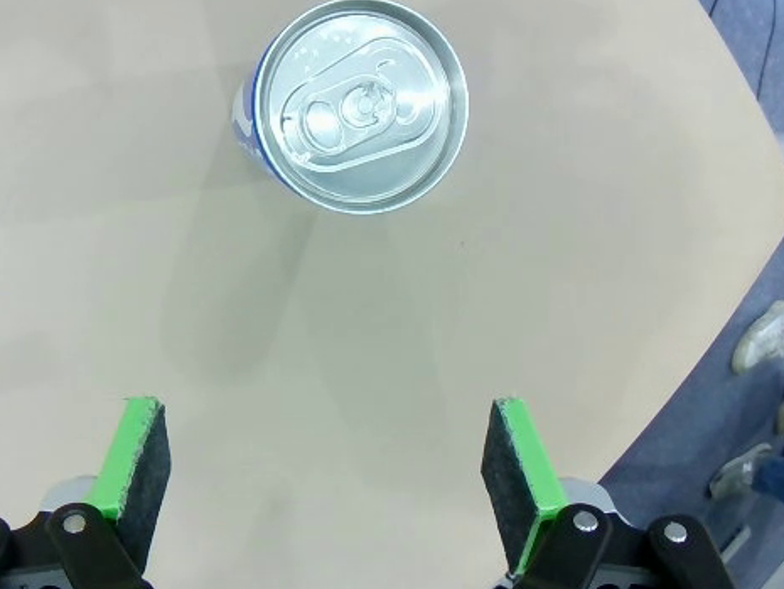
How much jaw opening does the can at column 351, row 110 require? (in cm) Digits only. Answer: 5.3
